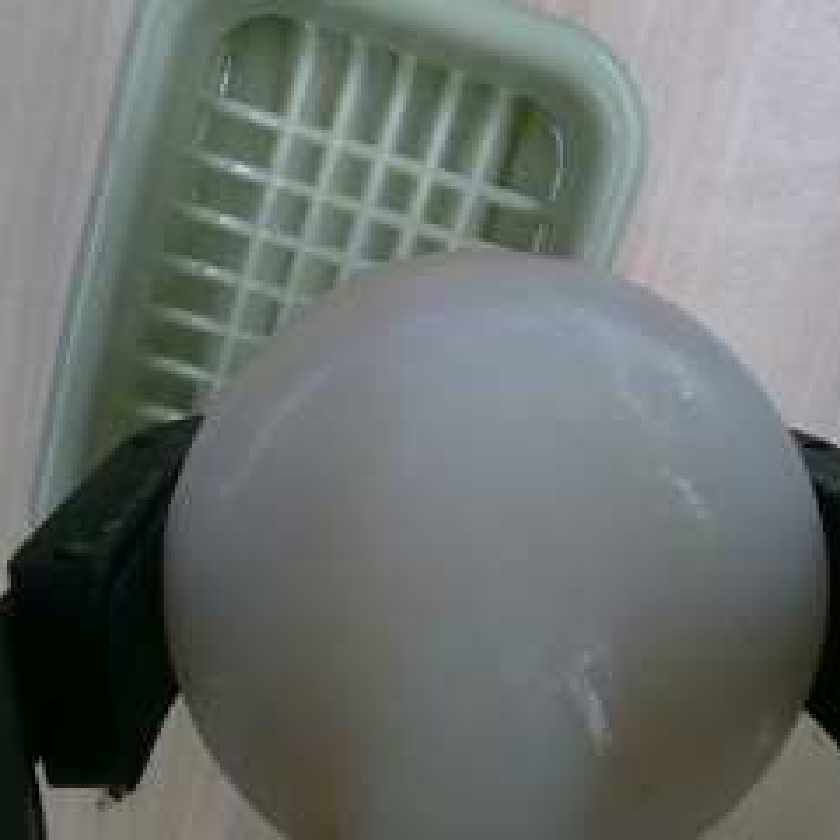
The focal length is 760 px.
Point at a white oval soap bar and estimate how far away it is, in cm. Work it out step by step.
Position in the image: (498, 551)
Opposite edges: (166, 547), (820, 547)
Span in pixels = 820 - 166 = 654 px
Actual span ~ 6.3 cm
Distance = focal length * actual span / span in pixels = 760 * 6.3 / 654 = 7.3 cm
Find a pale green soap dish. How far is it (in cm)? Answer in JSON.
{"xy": [348, 134], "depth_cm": 13.9}
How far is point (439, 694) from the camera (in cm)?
6.9
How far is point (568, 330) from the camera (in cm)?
6.8
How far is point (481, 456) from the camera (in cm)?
6.8
